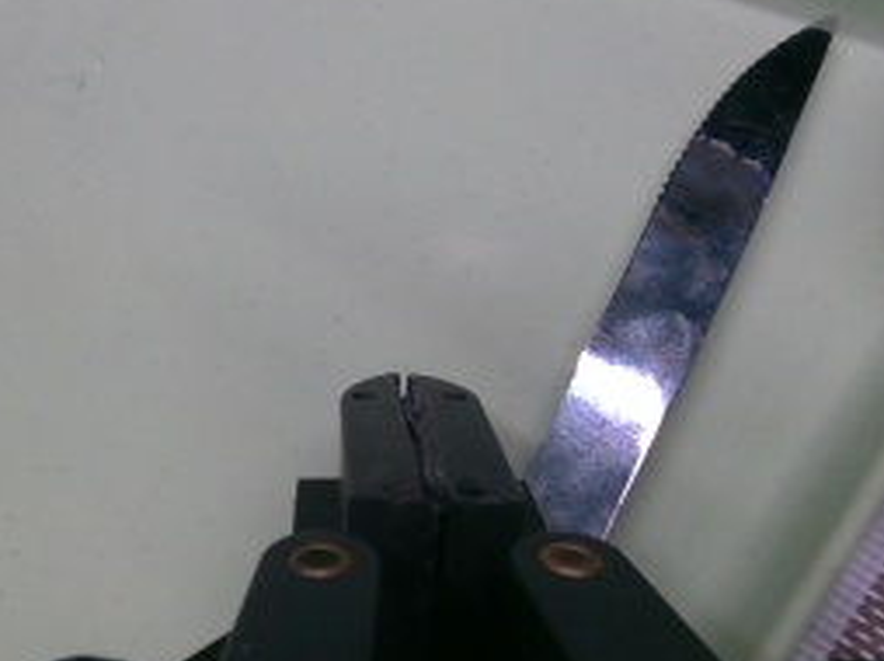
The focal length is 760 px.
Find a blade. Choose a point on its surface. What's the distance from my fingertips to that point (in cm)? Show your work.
Where the fingertips would meet: pixel (400, 436), depth ≈ 11.2 cm
Blade: pixel (635, 360), depth ≈ 11.4 cm
Ahead = object depth − fingertip depth = 11.4 − 11.2 = 0.2 cm
Right of the fingertips ≈ 3.6 cm
Down from the fingertips ≈ -1.1 cm
Straight-line distance = √(ahead² + right² + down²) = √(0.2² + 3.6² + (-1.1)²) = 3.8 cm
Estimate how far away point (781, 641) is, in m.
0.097
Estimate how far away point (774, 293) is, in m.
0.115
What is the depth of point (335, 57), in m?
0.154
